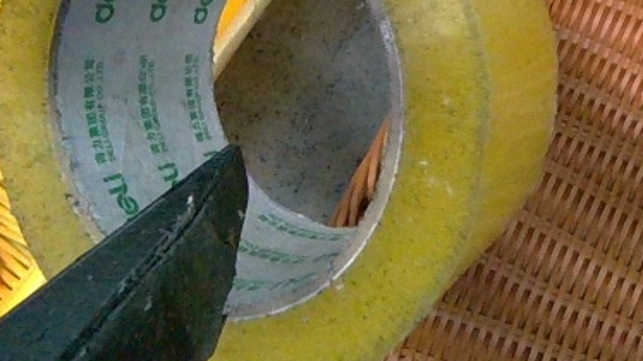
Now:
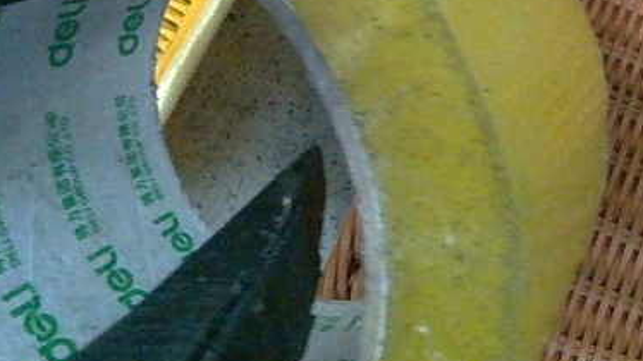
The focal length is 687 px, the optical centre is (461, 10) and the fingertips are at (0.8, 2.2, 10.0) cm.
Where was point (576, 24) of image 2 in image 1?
[541, 12]
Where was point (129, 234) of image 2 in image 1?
[186, 159]
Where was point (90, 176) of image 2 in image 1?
[163, 109]
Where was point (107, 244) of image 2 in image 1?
[171, 162]
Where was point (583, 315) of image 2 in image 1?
[503, 295]
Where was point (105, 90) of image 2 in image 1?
[180, 47]
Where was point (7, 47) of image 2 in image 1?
out of view
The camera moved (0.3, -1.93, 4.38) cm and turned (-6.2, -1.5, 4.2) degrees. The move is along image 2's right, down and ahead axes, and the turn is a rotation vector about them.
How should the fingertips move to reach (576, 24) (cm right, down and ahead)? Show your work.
In image 1: (541, 12)
Lens distortion: small
With the camera's turn undone = (541, 12) rotated by (6.2, 1.5, -4.2) degrees = (557, -69)
Disparity in y = -69 - 24 = -93 px
Pixels from centre = -69 - 10 = -79 px
Depth = (focal length * move down - pixels from centre * move ahead) / disparity = (687 * (-1.93) - (-79) * 4.38) / (-93) = (-1325.91 - (-346.02)) / (-93) = -979.89 / (-93) = 10.5 cm
Right of the camera = (x - centre x) * depth / focal length = (576 - 461) * 10.5 / 687 = 1.8 cm
Down from the camera = (y - centre y) * depth / focal length = (24 - 10) * 10.5 / 687 = 0.2 cm
Offset = (right, down, depth) - fingertips = (1.8, 0.2, 10.5) - (0.8, 2.2, 10.0) = (1.0, -2.0, 0.5) cm
Between the fingers? no
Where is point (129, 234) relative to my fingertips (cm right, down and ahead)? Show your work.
In image 1: (186, 159)
Lens distortion: small
With the camera's turn undone = (186, 159) rotated by (6.2, 1.5, -4.2) degrees = (220, 100)
Disparity in y = 100 - 234 = -134 px
Pixels from centre = 100 - 10 = 90 px
Depth = (focal length * move down - pixels from centre * move ahead) / disparity = (687 * (-1.93) - 90 * 4.38) / (-134) = (-1325.91 - 394.2) / (-134) = -1720.11 / (-134) = 12.8 cm
Right of the camera = (x - centre x) * depth / focal length = (129 - 461) * 12.8 / 687 = -6.2 cm
Down from the camera = (y - centre y) * depth / focal length = (234 - 10) * 12.8 / 687 = 4.2 cm
Offset = (right, down, depth) - fingertips = (-6.2, 4.2, 12.8) - (0.8, 2.2, 10.0) = (-7.0, 2.0, 2.8) cm
Between the fingers? no
